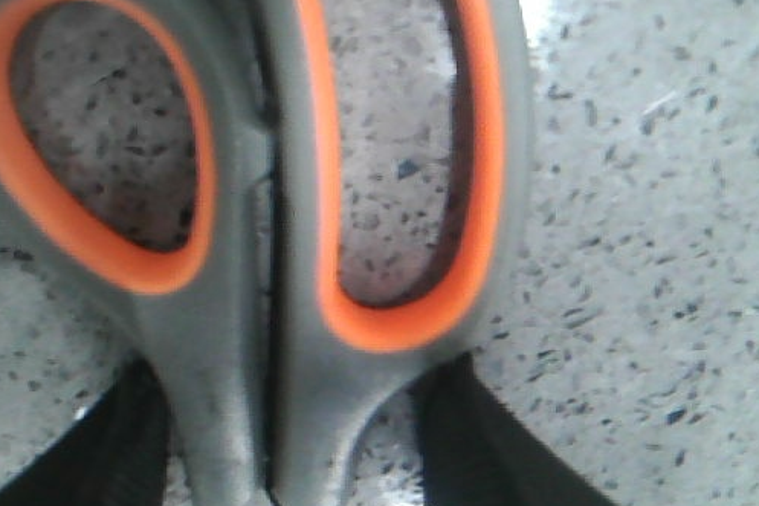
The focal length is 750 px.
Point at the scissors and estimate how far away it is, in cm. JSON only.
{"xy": [268, 431], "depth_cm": 11.8}
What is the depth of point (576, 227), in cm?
11.4
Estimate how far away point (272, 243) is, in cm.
10.9
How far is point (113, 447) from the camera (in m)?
0.086
